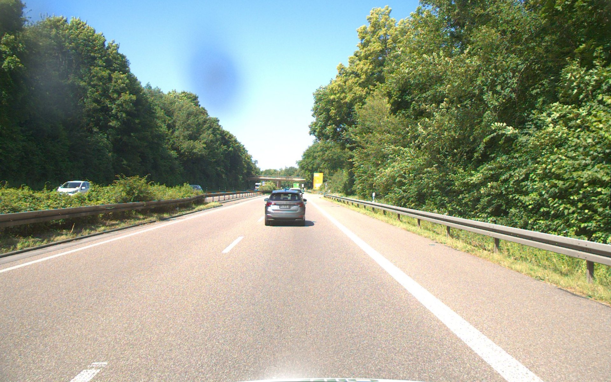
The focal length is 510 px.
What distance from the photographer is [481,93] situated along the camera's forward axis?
54.2ft

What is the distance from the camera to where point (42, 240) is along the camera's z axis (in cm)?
1358

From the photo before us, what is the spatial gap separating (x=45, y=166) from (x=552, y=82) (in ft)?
155

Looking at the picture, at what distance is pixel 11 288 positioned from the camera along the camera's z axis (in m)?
7.89

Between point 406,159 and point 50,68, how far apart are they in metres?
44.5

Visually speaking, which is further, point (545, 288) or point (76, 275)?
point (76, 275)

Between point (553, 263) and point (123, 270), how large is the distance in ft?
27.3

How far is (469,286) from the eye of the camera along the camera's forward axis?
27.3 ft

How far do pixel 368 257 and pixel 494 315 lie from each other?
5410 mm

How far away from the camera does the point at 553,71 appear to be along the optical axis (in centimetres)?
1558

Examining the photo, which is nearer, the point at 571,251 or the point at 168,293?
the point at 168,293

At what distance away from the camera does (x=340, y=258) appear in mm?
11312

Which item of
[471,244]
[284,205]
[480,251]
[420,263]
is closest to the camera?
[420,263]

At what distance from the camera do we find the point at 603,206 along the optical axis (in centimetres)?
1033

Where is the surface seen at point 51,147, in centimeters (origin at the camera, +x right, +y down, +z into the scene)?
(-2536, -373, 5022)

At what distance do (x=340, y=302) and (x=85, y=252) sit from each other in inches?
299

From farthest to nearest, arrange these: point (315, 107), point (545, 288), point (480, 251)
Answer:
point (315, 107) > point (480, 251) > point (545, 288)

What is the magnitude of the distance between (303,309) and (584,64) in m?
10.5

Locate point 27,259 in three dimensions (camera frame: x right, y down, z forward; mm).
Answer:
(-6001, 1449, 10902)

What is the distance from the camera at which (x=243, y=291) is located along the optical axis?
25.3 ft

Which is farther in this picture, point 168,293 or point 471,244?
point 471,244

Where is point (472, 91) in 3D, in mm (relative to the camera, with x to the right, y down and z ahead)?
(5355, -3034, 17011)

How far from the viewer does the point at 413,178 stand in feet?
90.0
